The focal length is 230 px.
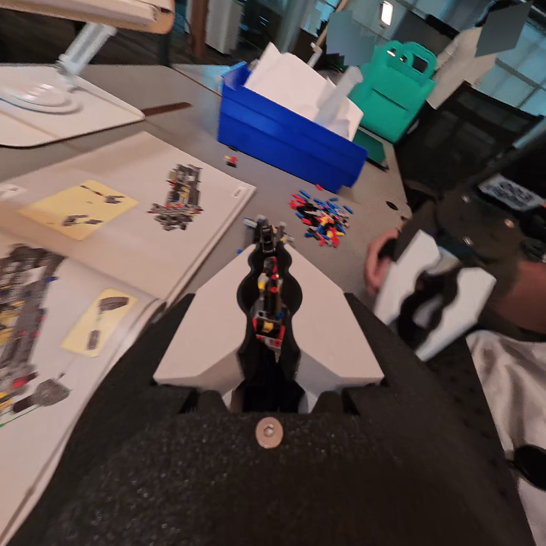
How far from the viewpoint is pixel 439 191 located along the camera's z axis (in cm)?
103.1

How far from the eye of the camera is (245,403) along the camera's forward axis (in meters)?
0.176

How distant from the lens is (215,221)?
29.6 cm

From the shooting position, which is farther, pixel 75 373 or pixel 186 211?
pixel 186 211

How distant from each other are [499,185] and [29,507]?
0.358 meters

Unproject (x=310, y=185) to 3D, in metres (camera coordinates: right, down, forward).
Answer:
(0.077, -0.183, 0.477)

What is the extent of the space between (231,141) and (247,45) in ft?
19.984

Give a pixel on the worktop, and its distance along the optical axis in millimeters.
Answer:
(368, 183), 630 millimeters

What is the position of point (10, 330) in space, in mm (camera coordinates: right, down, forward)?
(-161, 35, 140)

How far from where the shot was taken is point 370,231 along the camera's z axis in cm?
44.9

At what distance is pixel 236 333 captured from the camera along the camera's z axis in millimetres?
78

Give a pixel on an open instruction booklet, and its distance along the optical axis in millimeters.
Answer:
[127, 206], 253 millimeters

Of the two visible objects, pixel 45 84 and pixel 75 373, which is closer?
pixel 75 373

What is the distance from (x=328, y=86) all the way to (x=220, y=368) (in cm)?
54.9

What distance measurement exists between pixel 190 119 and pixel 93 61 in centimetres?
251.6

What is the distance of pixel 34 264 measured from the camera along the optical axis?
163 mm

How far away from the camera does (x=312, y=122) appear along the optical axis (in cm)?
39.3

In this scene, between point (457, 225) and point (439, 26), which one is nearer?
point (457, 225)

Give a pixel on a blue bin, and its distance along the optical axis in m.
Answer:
(283, 138), 0.422 m

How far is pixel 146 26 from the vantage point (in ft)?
0.983
